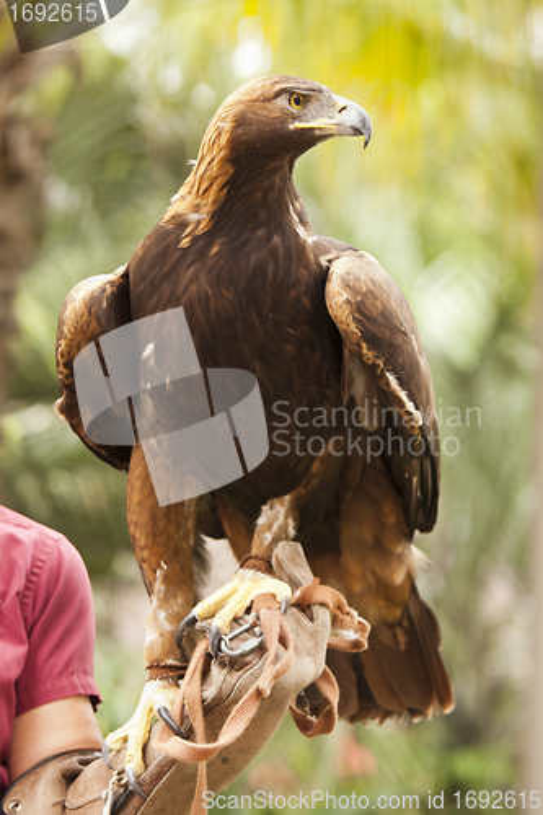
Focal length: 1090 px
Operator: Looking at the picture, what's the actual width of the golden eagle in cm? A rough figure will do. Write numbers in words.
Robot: Thirty-six centimetres
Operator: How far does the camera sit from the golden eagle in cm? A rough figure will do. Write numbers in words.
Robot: One hundred ten centimetres
